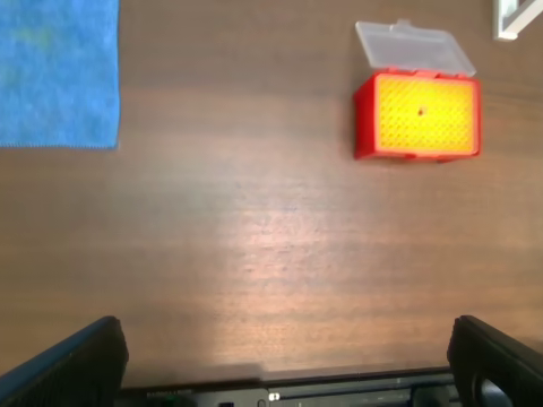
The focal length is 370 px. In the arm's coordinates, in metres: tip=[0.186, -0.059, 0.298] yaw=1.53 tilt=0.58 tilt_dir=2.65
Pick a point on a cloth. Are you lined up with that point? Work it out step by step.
Cloth: at (20, 54)
Going straight down, the gripper lands at: (219, 250)
Error right in the picture ~ -0.197 m
Error up in the picture ~ 0.191 m
Picture right, in the arm's axes = (cos(yaw), sin(yaw)) = (cos(1.53), sin(1.53)) = (0.041, 0.999)
Picture up, in the arm's axes = (-sin(yaw), cos(yaw)) = (-0.999, 0.041)
Move = error right * picture right + error up * picture up = -0.197 * (0.041, 0.999) + 0.191 * (-0.999, 0.041) = (-0.199, -0.189) m
Goal = tip + move = (0.186, -0.059) + (-0.199, -0.189) = (-0.013, -0.248) m
Length of the move = sqrt((-0.199)**2 + (-0.189)**2) = 0.274 m
Lined up (within 0.02 m)? 0.274 >= 0.02, so no
